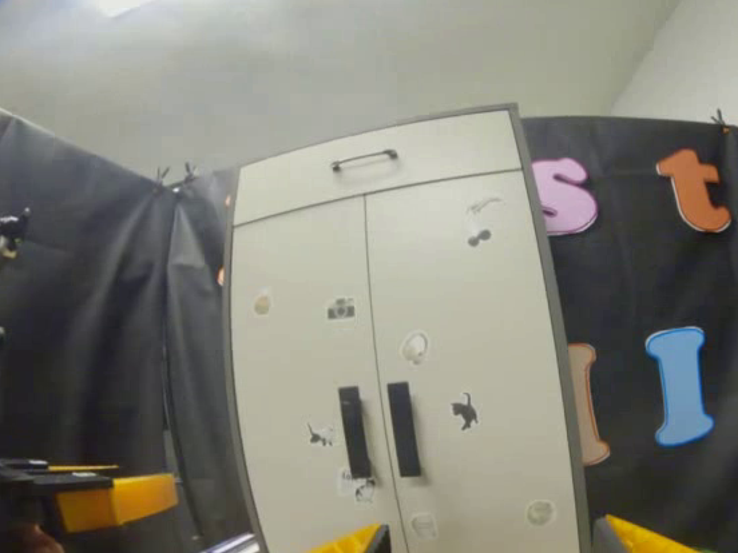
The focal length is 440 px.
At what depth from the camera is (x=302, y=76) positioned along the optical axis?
227.3 cm

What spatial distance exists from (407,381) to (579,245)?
0.632m

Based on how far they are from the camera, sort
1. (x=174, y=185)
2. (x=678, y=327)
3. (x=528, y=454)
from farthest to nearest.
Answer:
(x=174, y=185) → (x=678, y=327) → (x=528, y=454)

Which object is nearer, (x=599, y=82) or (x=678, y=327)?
(x=678, y=327)

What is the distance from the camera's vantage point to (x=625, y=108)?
88.11 inches

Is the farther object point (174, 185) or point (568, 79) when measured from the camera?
point (568, 79)

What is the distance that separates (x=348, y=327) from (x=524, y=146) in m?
0.445

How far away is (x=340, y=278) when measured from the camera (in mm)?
669

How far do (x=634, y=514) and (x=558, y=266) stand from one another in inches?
28.20

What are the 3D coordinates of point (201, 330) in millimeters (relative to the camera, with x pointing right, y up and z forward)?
(-449, -139, 1065)

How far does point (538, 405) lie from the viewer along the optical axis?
1.695 feet

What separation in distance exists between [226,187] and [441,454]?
1.043m

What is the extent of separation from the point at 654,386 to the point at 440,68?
7.502ft

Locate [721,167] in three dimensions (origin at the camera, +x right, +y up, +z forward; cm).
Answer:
(96.2, 42.4, 89.5)

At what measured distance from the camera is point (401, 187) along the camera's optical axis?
2.277 feet

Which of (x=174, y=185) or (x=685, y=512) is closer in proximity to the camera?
(x=685, y=512)

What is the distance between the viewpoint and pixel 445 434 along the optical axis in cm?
54.1

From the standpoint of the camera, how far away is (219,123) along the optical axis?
2.550 meters

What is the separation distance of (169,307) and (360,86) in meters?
1.959

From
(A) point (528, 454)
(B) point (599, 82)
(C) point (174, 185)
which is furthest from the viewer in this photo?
(B) point (599, 82)

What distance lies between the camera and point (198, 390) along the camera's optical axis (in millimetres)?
1013

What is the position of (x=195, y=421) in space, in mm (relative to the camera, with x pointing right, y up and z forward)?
(-468, -387, 984)

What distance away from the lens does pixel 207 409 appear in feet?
3.259
